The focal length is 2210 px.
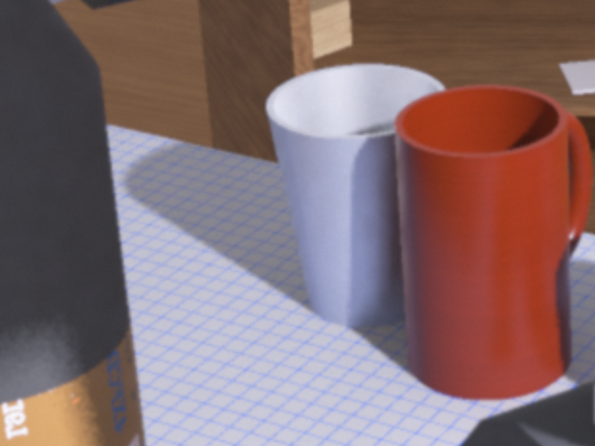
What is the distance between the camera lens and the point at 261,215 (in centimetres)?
105.7

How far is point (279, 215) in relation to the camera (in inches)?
41.55

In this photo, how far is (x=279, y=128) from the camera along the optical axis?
0.919 meters

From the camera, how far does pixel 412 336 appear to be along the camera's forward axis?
904 mm

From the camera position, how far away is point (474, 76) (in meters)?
1.888

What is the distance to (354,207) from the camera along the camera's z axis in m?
0.919

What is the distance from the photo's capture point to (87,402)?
63.4 centimetres

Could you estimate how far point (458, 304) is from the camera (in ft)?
2.870

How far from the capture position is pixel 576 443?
1.645 feet
